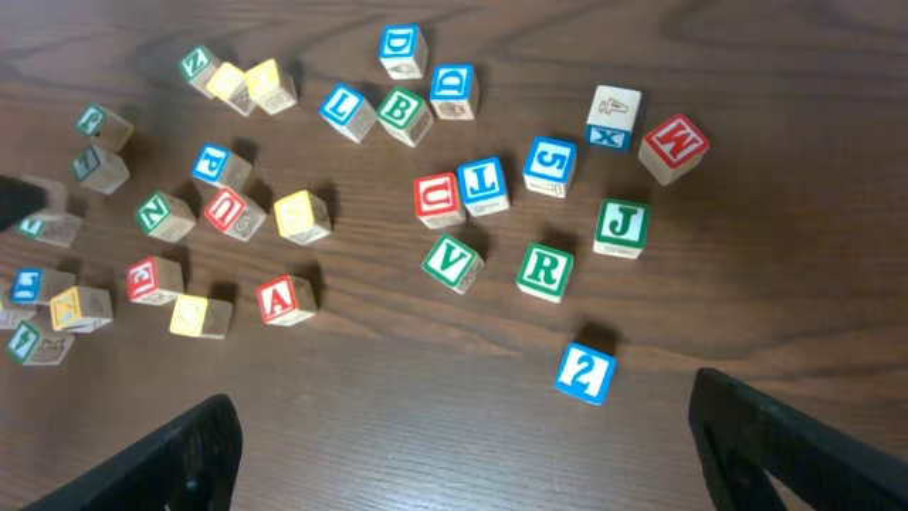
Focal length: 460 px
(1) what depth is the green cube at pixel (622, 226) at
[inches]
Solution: roughly 11.5 in
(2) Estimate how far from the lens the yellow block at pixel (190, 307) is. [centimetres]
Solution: roughly 36.1 cm
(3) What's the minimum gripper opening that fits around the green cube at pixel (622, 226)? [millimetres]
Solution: roughly 30 mm
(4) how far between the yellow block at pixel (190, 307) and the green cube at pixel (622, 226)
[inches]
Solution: roughly 12.9 in
